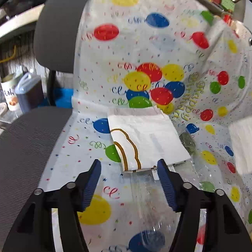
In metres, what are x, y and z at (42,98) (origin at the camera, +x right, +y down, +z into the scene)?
(-0.572, -0.193, 0.654)

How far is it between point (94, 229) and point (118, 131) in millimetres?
144

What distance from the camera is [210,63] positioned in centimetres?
19.8

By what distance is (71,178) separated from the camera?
0.474 ft

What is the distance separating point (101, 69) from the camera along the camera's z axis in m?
0.222

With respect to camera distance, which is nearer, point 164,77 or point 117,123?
point 117,123

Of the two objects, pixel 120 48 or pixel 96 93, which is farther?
pixel 96 93

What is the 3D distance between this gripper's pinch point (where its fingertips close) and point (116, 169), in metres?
0.050

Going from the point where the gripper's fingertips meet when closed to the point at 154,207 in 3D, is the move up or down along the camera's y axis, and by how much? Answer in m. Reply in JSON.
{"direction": "down", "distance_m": 0.065}

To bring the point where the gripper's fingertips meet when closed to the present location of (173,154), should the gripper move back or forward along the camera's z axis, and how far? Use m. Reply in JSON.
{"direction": "forward", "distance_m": 0.043}

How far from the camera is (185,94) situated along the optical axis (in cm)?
25.1

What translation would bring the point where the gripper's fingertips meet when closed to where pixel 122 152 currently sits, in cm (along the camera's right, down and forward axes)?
(-0.8, -0.6, 2.7)

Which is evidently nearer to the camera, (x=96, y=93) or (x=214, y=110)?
(x=96, y=93)

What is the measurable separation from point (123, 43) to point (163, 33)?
0.261ft

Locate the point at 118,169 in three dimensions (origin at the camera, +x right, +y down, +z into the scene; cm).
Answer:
(-1.2, 6.5, 16.9)

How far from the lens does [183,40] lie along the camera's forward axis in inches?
6.58

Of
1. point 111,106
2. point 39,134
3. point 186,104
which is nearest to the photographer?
point 39,134

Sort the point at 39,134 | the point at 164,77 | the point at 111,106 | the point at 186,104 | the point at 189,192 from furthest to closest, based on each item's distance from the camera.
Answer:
the point at 186,104
the point at 111,106
the point at 164,77
the point at 39,134
the point at 189,192

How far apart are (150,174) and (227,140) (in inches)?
13.40

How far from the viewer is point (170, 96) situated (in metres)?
0.248

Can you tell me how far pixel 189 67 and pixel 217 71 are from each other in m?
0.097

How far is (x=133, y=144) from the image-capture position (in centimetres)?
16.9

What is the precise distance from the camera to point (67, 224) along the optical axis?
3.8 centimetres

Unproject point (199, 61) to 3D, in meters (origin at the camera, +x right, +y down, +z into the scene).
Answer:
(0.151, -0.136, 0.189)

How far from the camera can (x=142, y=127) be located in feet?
0.656

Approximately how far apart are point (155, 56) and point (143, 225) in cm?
27.4

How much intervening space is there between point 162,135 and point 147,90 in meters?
0.105
